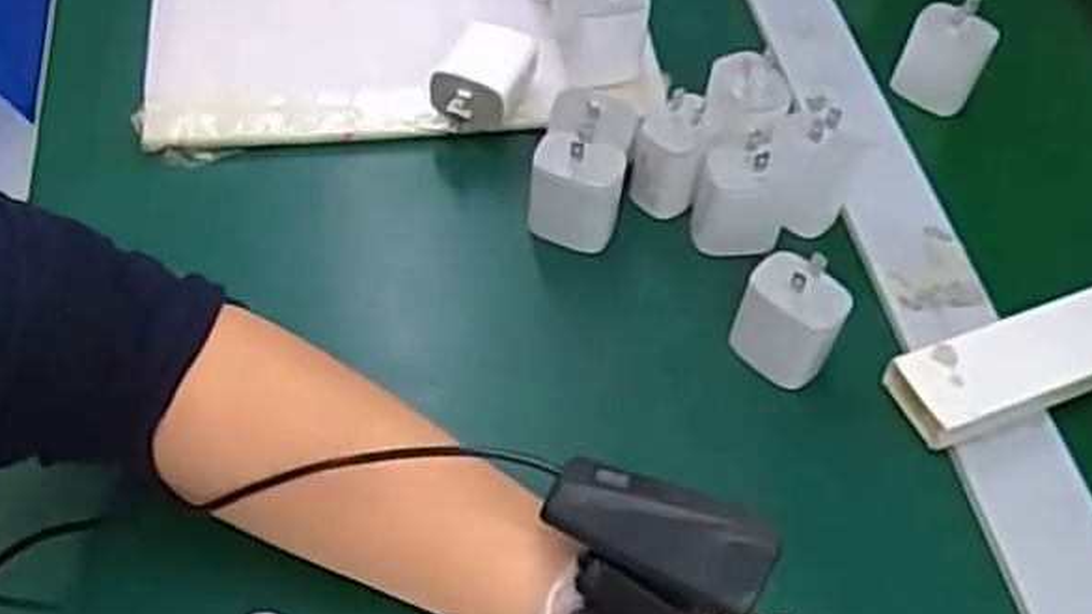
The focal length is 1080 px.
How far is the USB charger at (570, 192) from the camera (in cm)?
51.4
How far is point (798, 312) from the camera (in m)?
0.460
